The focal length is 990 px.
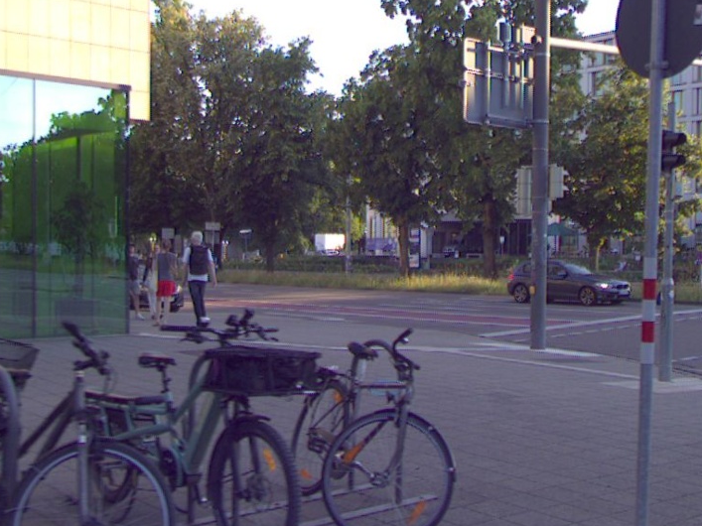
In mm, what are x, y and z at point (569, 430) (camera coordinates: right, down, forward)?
(1791, 1327, 8205)

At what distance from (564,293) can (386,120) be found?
23543 mm

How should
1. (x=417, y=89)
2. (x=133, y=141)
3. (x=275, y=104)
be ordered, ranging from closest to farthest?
(x=417, y=89) → (x=275, y=104) → (x=133, y=141)

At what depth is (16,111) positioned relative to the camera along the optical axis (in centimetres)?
1451

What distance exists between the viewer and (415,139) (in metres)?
52.8

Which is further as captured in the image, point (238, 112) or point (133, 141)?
point (133, 141)

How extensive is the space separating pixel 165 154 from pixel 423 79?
25.9 m

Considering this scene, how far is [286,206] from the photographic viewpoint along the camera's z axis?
64.6 metres

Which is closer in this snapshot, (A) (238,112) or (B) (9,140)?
(B) (9,140)

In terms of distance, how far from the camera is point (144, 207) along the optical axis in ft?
250

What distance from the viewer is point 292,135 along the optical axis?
6503 centimetres

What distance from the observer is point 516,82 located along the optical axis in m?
18.1

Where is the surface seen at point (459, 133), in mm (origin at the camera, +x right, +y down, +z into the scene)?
(5470, -6387, 50637)

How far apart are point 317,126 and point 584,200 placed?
76.9ft

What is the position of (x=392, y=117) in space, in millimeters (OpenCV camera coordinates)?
(2138, -7496, 52860)

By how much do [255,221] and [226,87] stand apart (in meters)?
11.9

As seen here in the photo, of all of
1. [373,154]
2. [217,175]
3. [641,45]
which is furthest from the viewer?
[217,175]

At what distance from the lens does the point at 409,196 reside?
54.7 meters

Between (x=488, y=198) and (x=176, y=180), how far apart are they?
30324 millimetres

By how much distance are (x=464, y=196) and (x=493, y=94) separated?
34.5 m

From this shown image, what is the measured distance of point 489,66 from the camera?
17463mm

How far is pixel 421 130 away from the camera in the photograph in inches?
2225

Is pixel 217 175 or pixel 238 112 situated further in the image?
pixel 217 175
